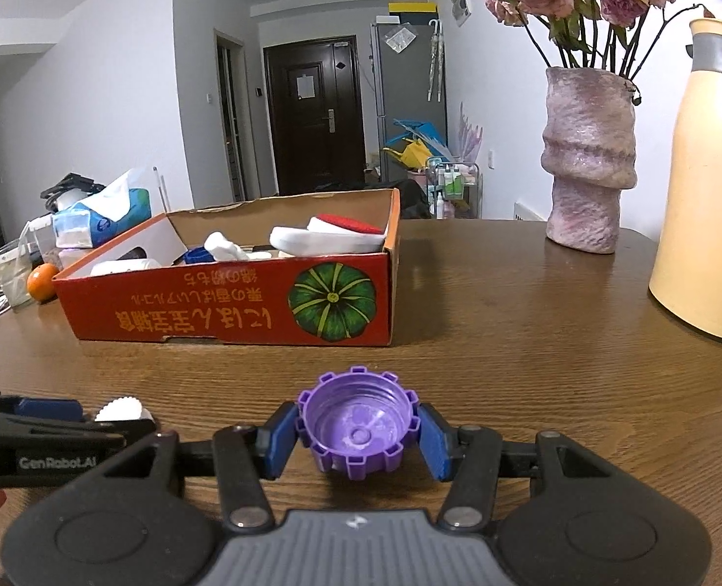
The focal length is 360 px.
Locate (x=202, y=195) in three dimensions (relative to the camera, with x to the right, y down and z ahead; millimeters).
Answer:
(-1278, -814, 2698)

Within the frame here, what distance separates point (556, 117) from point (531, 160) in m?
0.904

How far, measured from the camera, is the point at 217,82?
9.297 feet

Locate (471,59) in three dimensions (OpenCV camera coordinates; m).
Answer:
(0.622, -1.342, 1.689)

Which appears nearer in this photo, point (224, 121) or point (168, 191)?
point (168, 191)

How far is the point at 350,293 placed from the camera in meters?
0.234

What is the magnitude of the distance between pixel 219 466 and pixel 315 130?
187.24 inches

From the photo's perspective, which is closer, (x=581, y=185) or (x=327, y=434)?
(x=327, y=434)

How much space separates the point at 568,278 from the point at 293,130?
180.65 inches

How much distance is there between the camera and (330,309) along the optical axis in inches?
9.49

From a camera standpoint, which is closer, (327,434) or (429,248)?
(327,434)

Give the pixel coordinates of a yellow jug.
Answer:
[709, 192]

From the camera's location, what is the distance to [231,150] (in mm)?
3365

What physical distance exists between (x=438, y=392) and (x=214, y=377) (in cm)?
15.0

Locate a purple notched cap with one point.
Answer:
[356, 424]

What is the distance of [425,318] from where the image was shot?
286 millimetres

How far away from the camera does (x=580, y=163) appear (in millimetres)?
359

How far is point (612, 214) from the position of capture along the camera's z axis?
382 mm

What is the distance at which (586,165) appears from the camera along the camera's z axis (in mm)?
354
